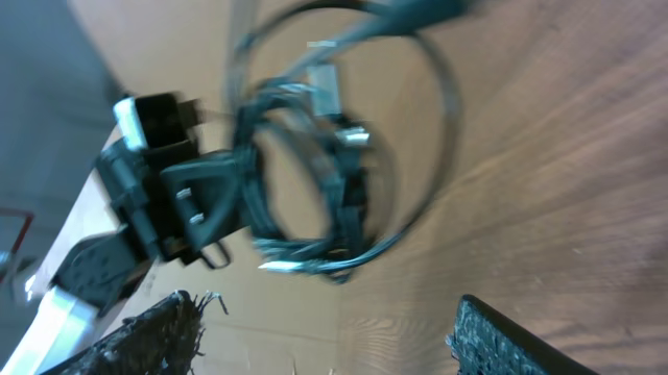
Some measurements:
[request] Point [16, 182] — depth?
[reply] It's roughly 105.7 inches from the lens.
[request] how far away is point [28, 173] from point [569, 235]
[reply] Close to 144.1 inches.
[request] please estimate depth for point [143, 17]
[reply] Depth: 29.8 inches.
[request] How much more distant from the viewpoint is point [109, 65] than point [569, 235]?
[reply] Point [109, 65] is farther by 27.7 inches.
